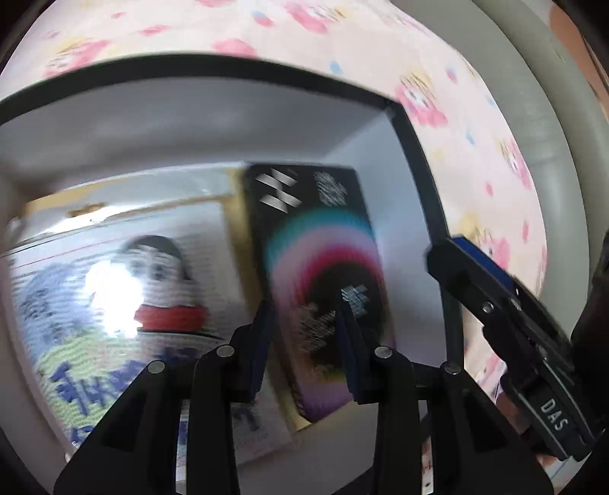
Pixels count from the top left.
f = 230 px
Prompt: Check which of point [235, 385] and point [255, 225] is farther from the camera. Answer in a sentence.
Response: The more distant is point [255, 225].

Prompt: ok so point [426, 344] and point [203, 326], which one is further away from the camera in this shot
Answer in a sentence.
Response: The more distant is point [426, 344].

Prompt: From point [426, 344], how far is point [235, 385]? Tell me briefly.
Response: roughly 192mm

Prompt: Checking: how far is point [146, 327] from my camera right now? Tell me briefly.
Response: About 104mm from the camera.

